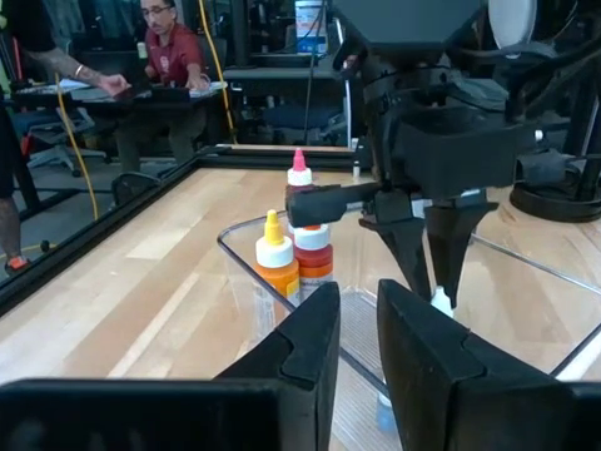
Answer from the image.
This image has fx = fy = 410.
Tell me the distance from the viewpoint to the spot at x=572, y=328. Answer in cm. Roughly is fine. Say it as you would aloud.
Thirty-five centimetres.
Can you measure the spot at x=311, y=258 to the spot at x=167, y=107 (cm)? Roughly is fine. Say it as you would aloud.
One hundred ninety-two centimetres.
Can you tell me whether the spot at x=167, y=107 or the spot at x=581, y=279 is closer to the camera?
The spot at x=581, y=279.
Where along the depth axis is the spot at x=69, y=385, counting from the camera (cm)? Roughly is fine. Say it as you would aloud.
Four centimetres.
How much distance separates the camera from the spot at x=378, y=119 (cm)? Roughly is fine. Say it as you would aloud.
Twenty-five centimetres.
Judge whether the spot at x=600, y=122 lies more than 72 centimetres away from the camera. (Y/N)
N.
